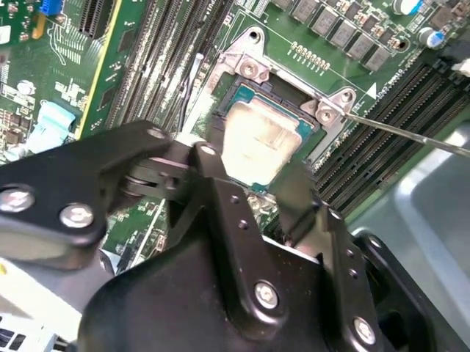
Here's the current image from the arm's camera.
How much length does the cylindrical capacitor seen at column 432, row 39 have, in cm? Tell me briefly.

1.1cm end to end.

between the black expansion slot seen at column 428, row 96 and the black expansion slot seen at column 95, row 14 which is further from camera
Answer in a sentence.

The black expansion slot seen at column 428, row 96 is further.

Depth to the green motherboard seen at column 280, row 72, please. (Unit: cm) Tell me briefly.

Maybe 13.8cm.

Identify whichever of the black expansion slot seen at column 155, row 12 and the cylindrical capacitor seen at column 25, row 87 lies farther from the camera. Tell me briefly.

Probably the cylindrical capacitor.

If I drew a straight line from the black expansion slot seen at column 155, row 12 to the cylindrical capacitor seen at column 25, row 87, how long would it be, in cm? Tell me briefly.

Estimated: 8.4cm.

